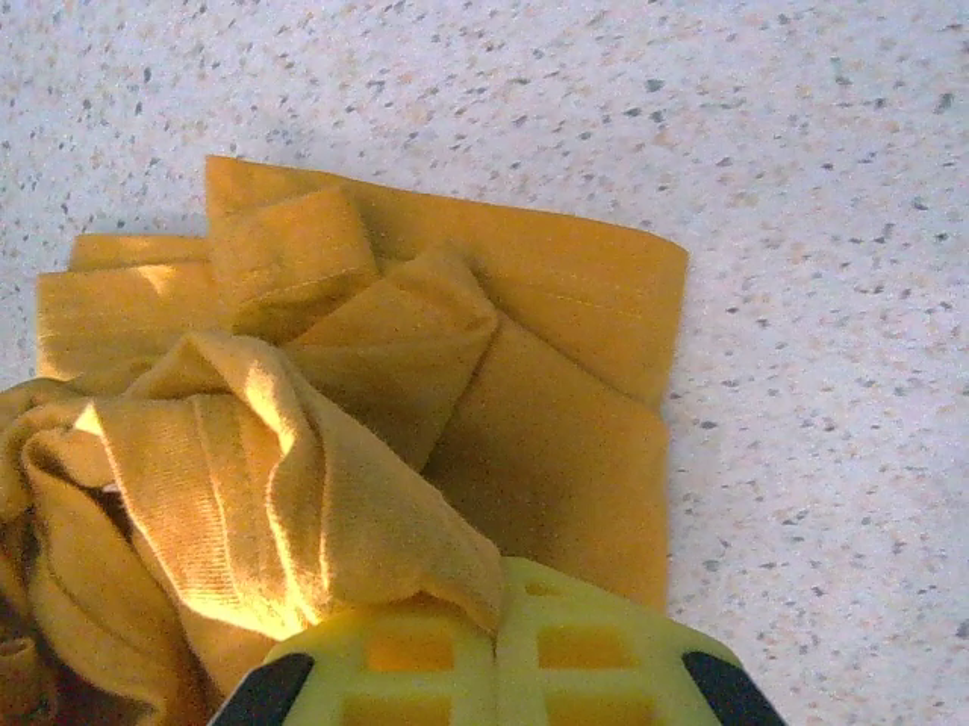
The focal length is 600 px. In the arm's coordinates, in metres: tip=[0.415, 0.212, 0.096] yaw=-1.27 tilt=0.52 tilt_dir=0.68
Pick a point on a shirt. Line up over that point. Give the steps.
Shirt: pixel (379, 347)
Going straight down, the gripper lands at: (547, 500)
Offset right in the picture ≈ -0.041 m
Offset up in the picture ≈ 0.042 m
Picture right, in the arm's axes = (cos(yaw), sin(yaw)) = (cos(-1.27), sin(-1.27)) = (0.296, -0.955)
Picture up, in the arm's axes = (-sin(yaw), cos(yaw)) = (0.955, 0.296)
Move = offset right × picture right + offset up × picture up = -0.041 × (0.296, -0.955) + 0.042 × (0.955, 0.296) = (0.028, 0.052) m
Target = tip + move = (0.415, 0.212) + (0.028, 0.052) = (0.443, 0.264) m
Length of the move = √(0.028² + 0.052²) = 0.059 m
Lined up already (within 0.02 m)? 0.059 ≥ 0.02, so no
